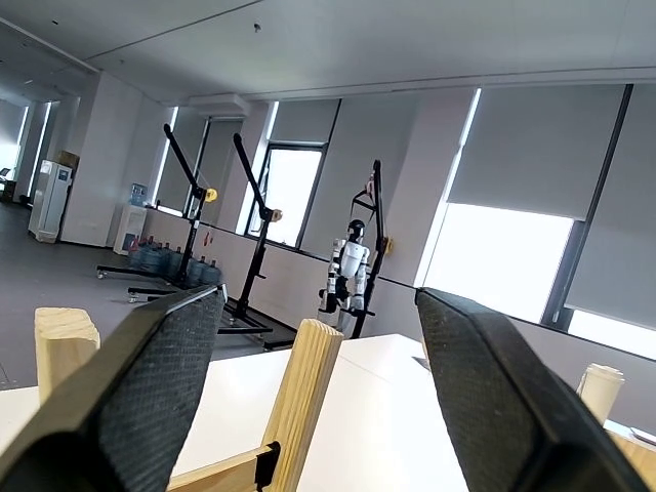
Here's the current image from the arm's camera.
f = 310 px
> Estimate the distance between the camera and the spot at <618, 462>. In m, please.
0.043
> How far away does the spot at <606, 175> sit from the point where this was shot, in m?
2.041
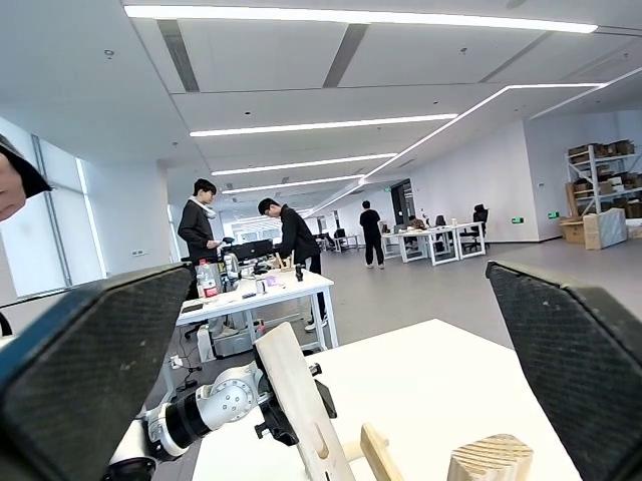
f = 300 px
> Estimate the distance between the camera and the spot at <430, 392>. In m, please.
0.612
> How far away does the spot at <242, 387> sit from the point where this was shot, in m?
0.396
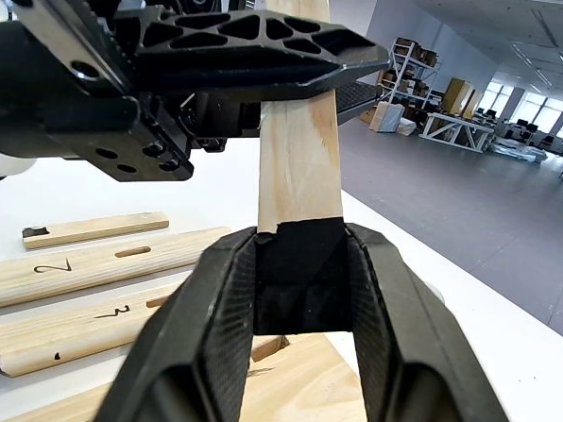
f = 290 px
> Estimate the distance between the camera and the spot at <102, 160>. In m, please.
0.102
> How far away does the spot at <265, 201> sit from the point where this was shot, in m?
0.100
